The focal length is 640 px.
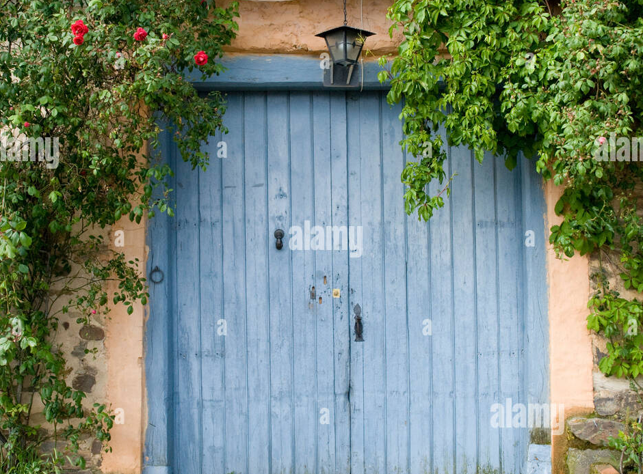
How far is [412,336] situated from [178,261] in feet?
4.68

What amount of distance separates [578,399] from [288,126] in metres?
2.26

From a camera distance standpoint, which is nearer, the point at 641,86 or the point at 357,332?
the point at 641,86

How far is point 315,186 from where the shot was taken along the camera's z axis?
375 centimetres

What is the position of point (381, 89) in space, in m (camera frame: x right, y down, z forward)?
(0.35, -0.86, 3.78)

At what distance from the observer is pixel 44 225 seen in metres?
3.20

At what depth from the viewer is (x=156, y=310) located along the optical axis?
357 centimetres

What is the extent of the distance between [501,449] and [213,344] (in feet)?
5.87

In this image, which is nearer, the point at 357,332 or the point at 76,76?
the point at 76,76

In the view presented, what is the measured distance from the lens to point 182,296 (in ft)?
12.1

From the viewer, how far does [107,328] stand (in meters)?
3.51

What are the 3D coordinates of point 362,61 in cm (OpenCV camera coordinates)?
(23, -100, 370)

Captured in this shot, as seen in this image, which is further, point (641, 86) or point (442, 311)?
point (442, 311)

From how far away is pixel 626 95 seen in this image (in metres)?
3.00

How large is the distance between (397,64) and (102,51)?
4.71 feet

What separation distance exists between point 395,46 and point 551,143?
1.09m

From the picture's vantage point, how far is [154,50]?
295cm

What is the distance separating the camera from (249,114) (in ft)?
12.4

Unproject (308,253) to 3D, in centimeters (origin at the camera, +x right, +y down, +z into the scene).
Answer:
(-7, 10, 372)

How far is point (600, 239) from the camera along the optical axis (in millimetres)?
3417

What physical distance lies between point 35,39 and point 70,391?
5.72ft
